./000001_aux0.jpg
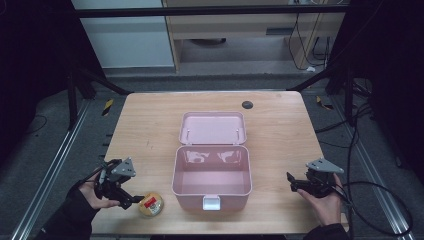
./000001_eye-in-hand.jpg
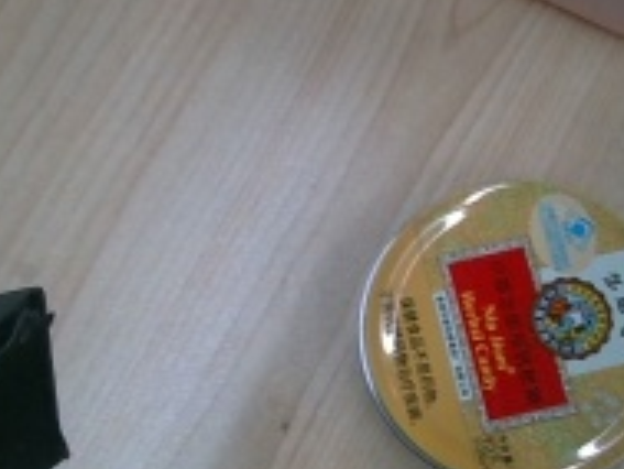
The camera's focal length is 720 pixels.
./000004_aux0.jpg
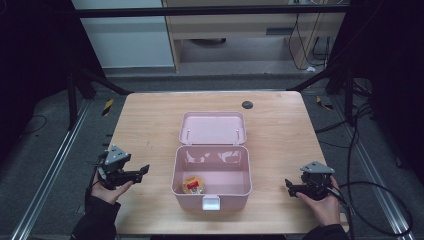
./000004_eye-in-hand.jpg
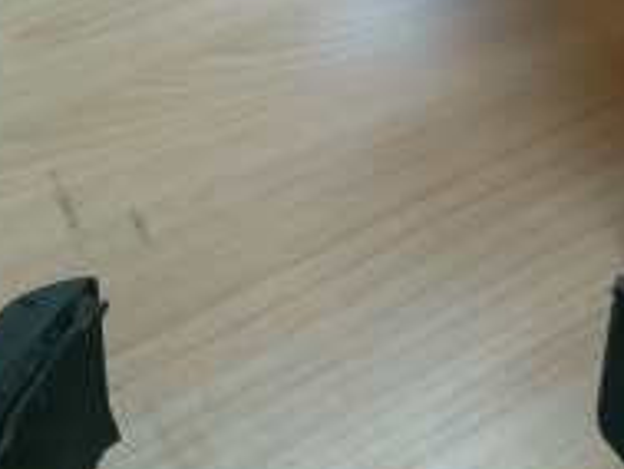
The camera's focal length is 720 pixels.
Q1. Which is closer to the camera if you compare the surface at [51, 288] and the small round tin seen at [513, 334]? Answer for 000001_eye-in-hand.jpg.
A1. small round tin seen at [513, 334]

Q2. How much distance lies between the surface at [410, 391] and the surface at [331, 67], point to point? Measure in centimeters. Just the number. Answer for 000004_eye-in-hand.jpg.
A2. 13.8

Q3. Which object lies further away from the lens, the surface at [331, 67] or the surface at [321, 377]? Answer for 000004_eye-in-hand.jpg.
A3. surface at [331, 67]

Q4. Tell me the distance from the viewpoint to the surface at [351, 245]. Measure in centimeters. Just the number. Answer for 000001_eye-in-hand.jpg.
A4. 19.1

